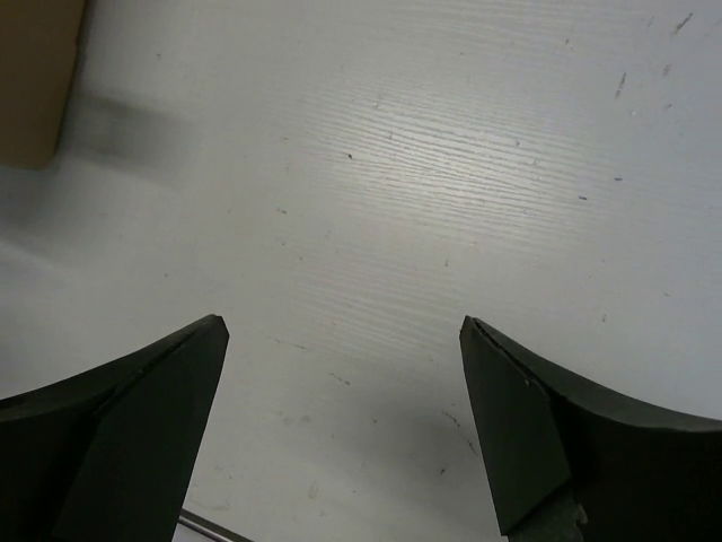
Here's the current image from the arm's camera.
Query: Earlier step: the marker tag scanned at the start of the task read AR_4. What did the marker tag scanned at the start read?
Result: The marker tag read AR_4.
Query: Going by depth from the camera, is the spot at (549, 110) the nearer one relative to the spot at (267, 37)?
Result: Yes.
Query: How far away from the viewer does the point at (34, 79) sit? Use a full sentence.
Result: The point at (34, 79) is at a depth of 12.8in.
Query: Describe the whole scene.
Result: A pale, worn surface with small dark marks and scratches fills most of the view, and light reflects off its upper part. Two dark gripper fingers come in from the lower left and lower right. Part of a brown object is at the top left, and a thin metallic strip or rod shows near the bottom left.
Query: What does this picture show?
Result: Two dark gripper fingers are held over a scuffed, pale surface, with part of a brown object in the top left corner.
Query: If you measured from the camera, would the spot at (79, 90) or the spot at (331, 255) be closer? Use a full sentence.
Result: Of the spot at (79, 90) and the spot at (331, 255), the one in front from the camera's view is the spot at (331, 255).
Query: How far into the scene is the spot at (290, 219), counting from the camera? Use a full sentence.
Result: In camera coordinates, the spot at (290, 219) has a depth of 12.5in.
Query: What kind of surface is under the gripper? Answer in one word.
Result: Table
